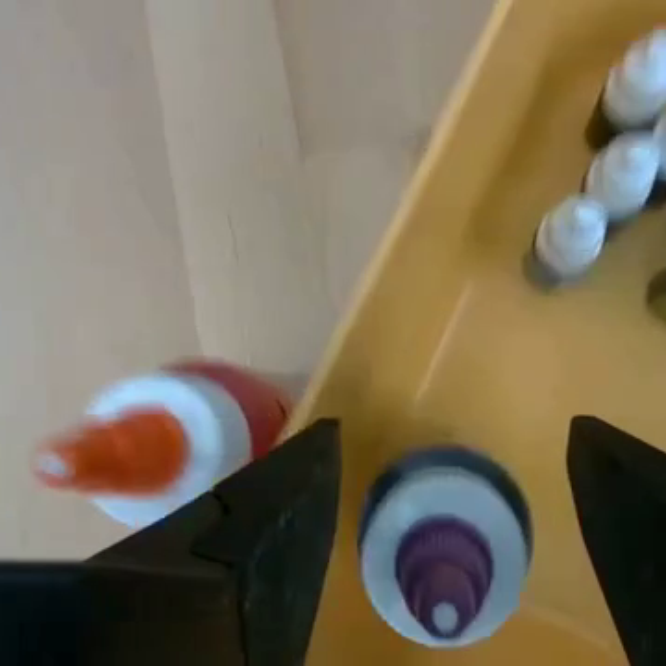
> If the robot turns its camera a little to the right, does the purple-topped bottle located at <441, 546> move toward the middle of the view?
Yes
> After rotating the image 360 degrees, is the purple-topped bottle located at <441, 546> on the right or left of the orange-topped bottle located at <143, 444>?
Right
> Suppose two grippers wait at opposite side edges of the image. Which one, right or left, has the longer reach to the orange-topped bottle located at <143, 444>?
Right
